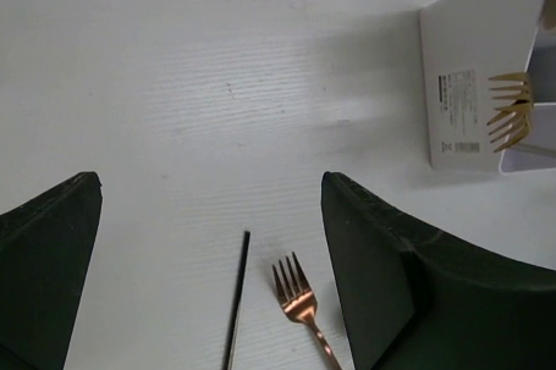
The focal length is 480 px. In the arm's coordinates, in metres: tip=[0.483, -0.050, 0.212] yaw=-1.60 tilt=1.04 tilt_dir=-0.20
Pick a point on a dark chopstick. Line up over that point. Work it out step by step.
Dark chopstick: at (245, 246)
Spot straight below the gripper: (143, 188)
Gap right in the image ~ 0.075 m
Gap up in the image ~ -0.043 m
Image right, in the arm's axes = (cos(yaw), sin(yaw)) = (cos(-1.60), sin(-1.60)) = (-0.029, -1.000)
Image up, in the arm's axes = (-sin(yaw), cos(yaw)) = (1.000, -0.029)
Move = gap right * image right + gap up * image up = 0.075 * (-0.029, -1.000) + (-0.043) * (1.000, -0.029) = (-0.045, -0.074) m
New position = tip + move = (0.483, -0.050) + (-0.045, -0.074) = (0.438, -0.124) m
Distance to move = sqrt((-0.045)**2 + (-0.074)**2) = 0.087 m
Already lined up (within 0.02 m)? 0.087 >= 0.02, so no
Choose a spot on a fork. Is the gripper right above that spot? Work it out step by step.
Fork: at (297, 298)
Spot straight below the gripper: (143, 188)
Gap right in the image ~ 0.115 m
Gap up in the image ~ -0.084 m
Image right, in the arm's axes = (cos(yaw), sin(yaw)) = (cos(-1.60), sin(-1.60)) = (-0.029, -1.000)
Image up, in the arm's axes = (-sin(yaw), cos(yaw)) = (1.000, -0.029)
Move = gap right * image right + gap up * image up = 0.115 * (-0.029, -1.000) + (-0.084) * (1.000, -0.029) = (-0.087, -0.113) m
New position = tip + move = (0.483, -0.050) + (-0.087, -0.113) = (0.396, -0.163) m
Distance to move = sqrt((-0.087)**2 + (-0.113)**2) = 0.143 m
Lined up (within 0.02 m)? 0.143 >= 0.02, so no
